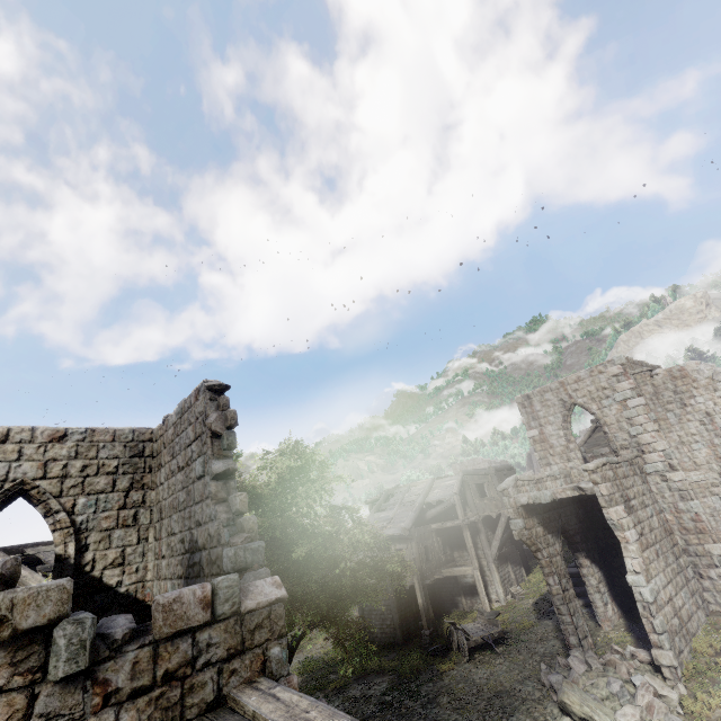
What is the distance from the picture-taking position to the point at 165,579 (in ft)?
25.5

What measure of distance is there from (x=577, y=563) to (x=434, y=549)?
32.0 ft

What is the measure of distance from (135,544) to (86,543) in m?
1.00

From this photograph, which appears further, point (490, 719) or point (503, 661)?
point (503, 661)

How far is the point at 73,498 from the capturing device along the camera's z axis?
830 cm

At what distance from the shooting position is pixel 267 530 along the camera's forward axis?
36.3ft

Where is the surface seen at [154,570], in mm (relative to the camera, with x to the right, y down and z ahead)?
(-4785, 4890, 8391)

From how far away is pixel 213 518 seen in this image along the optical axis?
6.25m

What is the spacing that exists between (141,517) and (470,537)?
67.1 ft

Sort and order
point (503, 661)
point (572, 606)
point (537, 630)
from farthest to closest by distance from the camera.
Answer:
point (537, 630) > point (503, 661) > point (572, 606)

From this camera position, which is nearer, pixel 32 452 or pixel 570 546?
pixel 32 452

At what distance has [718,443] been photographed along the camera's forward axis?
15.0 metres

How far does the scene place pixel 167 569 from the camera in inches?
305

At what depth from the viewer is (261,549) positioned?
5824mm

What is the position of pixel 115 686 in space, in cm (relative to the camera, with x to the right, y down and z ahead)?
(-249, 332, 367)

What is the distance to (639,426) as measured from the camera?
16734 millimetres

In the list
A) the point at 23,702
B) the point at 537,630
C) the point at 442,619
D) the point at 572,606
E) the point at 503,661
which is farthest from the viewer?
the point at 442,619

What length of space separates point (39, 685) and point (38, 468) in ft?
21.1

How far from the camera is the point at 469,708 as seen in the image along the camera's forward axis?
43.0ft

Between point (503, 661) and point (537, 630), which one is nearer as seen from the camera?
point (503, 661)

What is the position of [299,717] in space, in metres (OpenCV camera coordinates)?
(-0.59, 3.45, 3.49)

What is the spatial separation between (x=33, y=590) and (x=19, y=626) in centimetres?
29

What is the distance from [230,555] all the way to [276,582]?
87 cm
